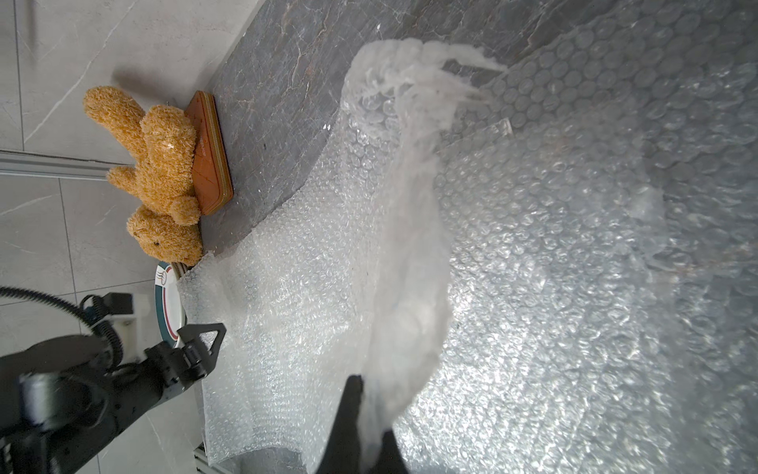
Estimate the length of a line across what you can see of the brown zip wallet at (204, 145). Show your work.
Actual size ≈ 19.7 cm
Opposite edges: (194, 94), (217, 209)
Size in the image = √((217 − 194)² + (209 − 94)²) = 117 px
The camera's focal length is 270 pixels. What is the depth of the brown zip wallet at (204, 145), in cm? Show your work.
Depth = focal length × actual size / size in the image = 270 × 19.7 / 117 = 45.5 cm
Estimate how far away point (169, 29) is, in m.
0.42
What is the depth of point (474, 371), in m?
0.23
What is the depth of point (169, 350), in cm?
32.9
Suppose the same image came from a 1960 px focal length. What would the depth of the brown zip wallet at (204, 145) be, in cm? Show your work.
Depth = focal length × actual size / size in the image = 1960 × 19.7 / 117 = 330.0 cm
